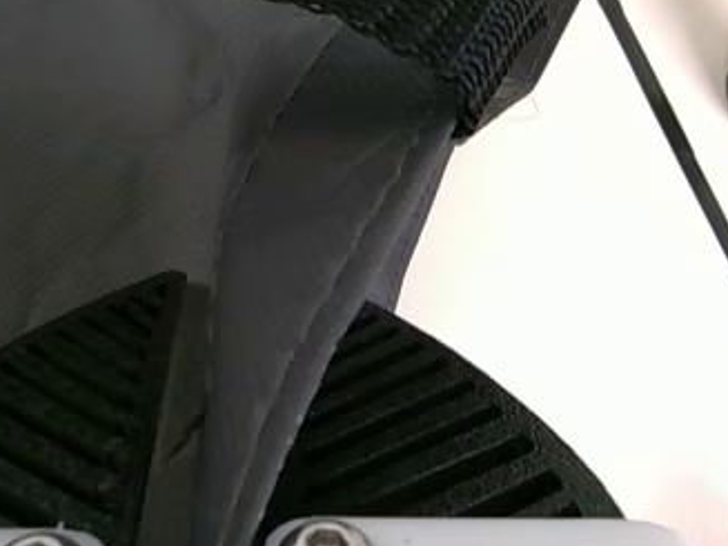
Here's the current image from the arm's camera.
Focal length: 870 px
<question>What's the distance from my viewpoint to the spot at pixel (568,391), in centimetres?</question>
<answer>Approximately 44.4 cm.</answer>
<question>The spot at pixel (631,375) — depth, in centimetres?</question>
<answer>Depth: 46.8 cm.</answer>
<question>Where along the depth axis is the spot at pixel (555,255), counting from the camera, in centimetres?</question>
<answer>Its depth is about 46.2 cm.</answer>
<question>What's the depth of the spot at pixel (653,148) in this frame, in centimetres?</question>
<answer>52.7 cm or so.</answer>
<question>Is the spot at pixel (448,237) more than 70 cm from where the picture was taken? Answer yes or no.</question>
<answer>no</answer>
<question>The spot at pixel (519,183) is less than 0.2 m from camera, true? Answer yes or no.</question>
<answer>no</answer>
